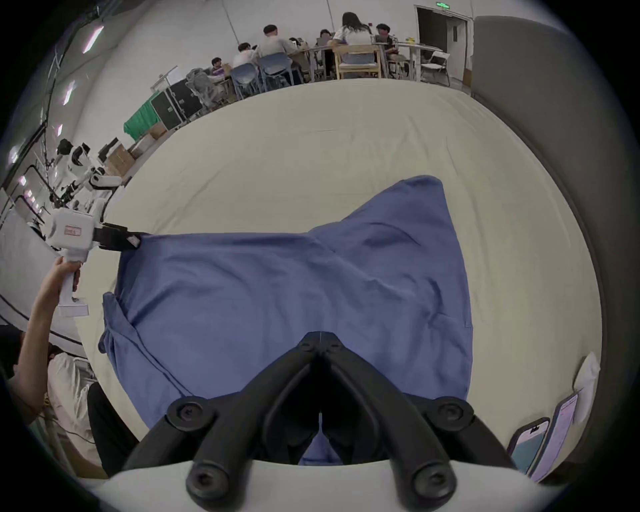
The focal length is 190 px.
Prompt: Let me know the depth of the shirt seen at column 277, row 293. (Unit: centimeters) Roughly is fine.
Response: 20 cm

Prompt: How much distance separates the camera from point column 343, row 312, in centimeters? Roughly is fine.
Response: 18 cm

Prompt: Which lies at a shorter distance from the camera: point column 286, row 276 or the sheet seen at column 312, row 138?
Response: Point column 286, row 276

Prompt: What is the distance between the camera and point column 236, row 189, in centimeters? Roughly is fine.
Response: 33 cm

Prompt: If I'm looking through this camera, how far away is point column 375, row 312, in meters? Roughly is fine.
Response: 0.18 m

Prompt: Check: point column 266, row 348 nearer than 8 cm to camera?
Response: No

